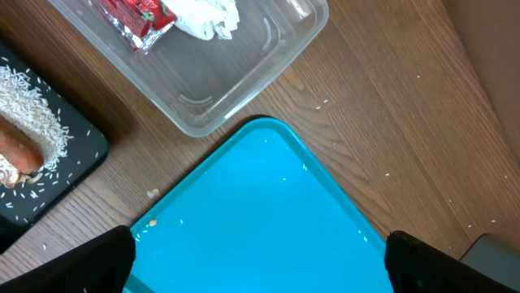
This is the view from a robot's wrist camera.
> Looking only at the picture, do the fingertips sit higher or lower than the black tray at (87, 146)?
Lower
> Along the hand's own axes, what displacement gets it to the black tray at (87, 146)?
0.198 metres left, 0.058 metres down, 0.197 metres forward
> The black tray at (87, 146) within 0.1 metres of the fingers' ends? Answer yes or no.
No
